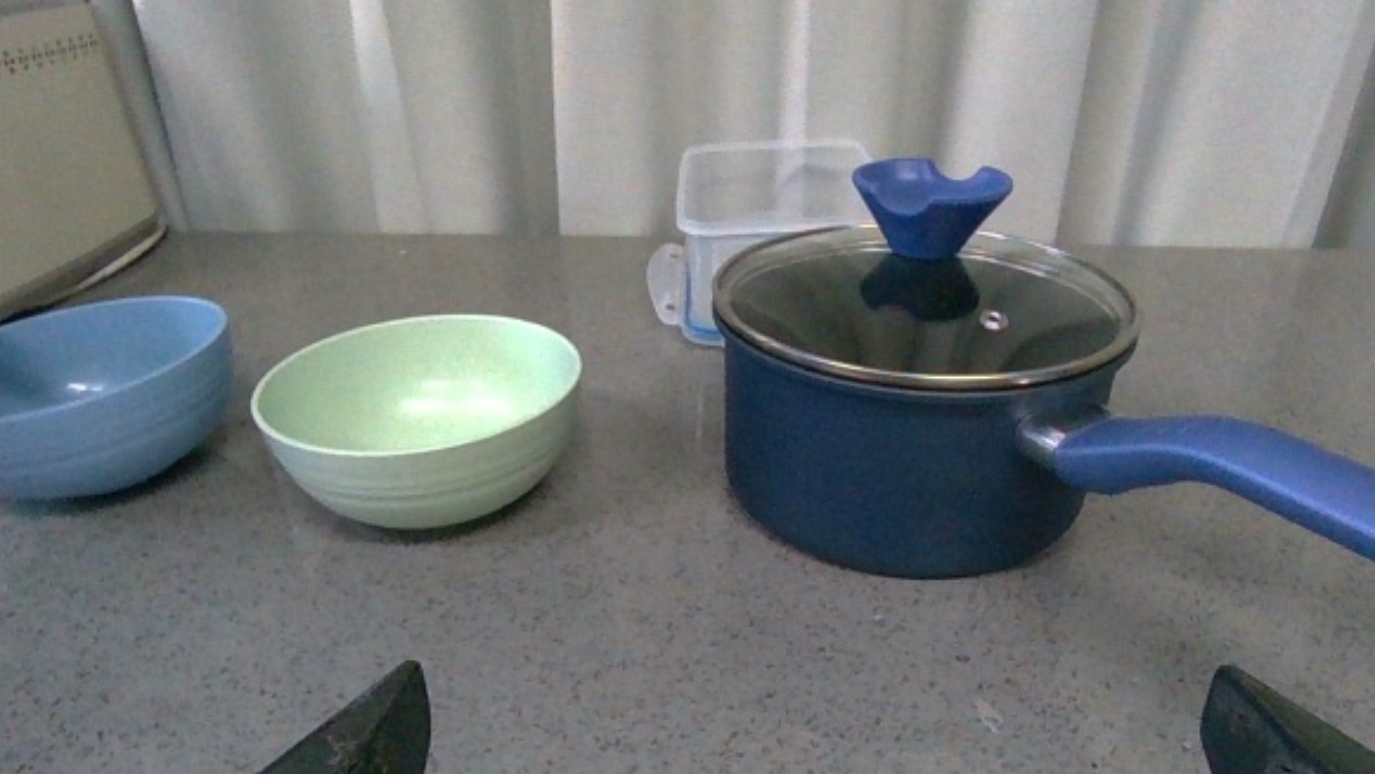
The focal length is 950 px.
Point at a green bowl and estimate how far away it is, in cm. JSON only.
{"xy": [417, 422], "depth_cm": 45.3}
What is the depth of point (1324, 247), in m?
0.764
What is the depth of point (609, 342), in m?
0.573
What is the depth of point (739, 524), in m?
0.403
